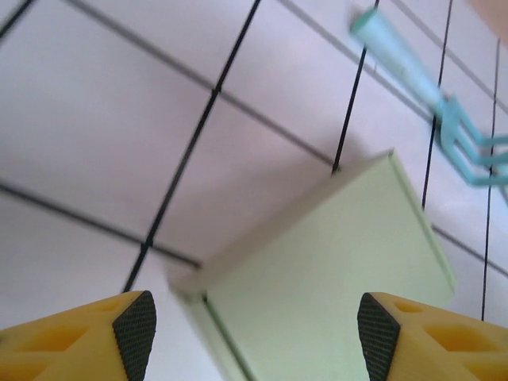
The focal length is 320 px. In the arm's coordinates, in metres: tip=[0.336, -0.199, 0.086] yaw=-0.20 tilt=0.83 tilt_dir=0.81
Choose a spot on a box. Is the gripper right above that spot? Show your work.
Box: pixel (333, 262)
Going straight down, the gripper lands at: (205, 293)
Error right in the image: about 0.067 m
Error up in the image: about 0.012 m
Image right, in the arm's axes = (cos(yaw), sin(yaw)) = (cos(-0.20), sin(-0.20)) = (0.980, -0.199)
Image up, in the arm's axes = (-sin(yaw), cos(yaw)) = (0.199, 0.980)
Move = error right * image right + error up * image up = 0.067 * (0.980, -0.199) + 0.012 * (0.199, 0.980) = (0.068, -0.002) m
Target = tip + move = (0.336, -0.199) + (0.068, -0.002) = (0.404, -0.201) m
Distance to move = sqrt(0.068^2 + (-0.002)^2) = 0.068 m
Lined up (within 0.02 m)? 0.068 >= 0.02, so no
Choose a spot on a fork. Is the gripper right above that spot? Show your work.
Fork: pixel (444, 112)
Going straight down, the gripper lands at: (205, 293)
Error right in the image: about 0.238 m
Error up in the image: about 0.146 m
Image right, in the arm's axes = (cos(yaw), sin(yaw)) = (cos(-0.20), sin(-0.20)) = (0.980, -0.199)
Image up, in the arm's axes = (-sin(yaw), cos(yaw)) = (0.199, 0.980)
Move = error right * image right + error up * image up = 0.238 * (0.980, -0.199) + 0.146 * (0.199, 0.980) = (0.262, 0.096) m
Target = tip + move = (0.336, -0.199) + (0.262, 0.096) = (0.598, -0.103) m
Distance to move = sqrt(0.262^2 + 0.096^2) = 0.279 m
Lined up (within 0.02 m)? 0.279 >= 0.02, so no
